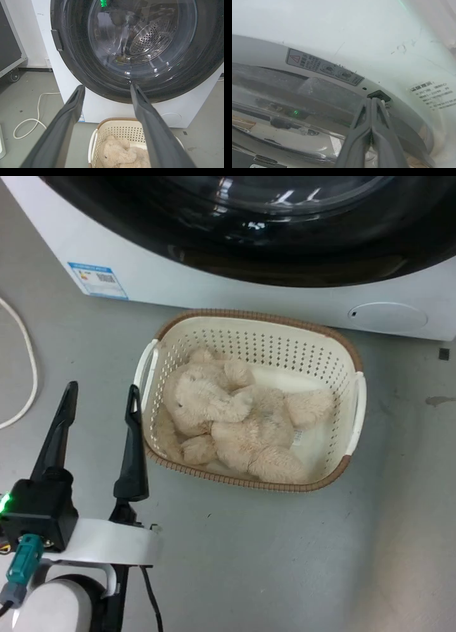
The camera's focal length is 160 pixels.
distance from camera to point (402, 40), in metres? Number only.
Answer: 0.105
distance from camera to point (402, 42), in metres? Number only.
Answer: 0.106
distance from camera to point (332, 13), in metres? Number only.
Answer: 0.104
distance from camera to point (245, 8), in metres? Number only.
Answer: 0.119
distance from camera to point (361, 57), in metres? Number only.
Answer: 0.125
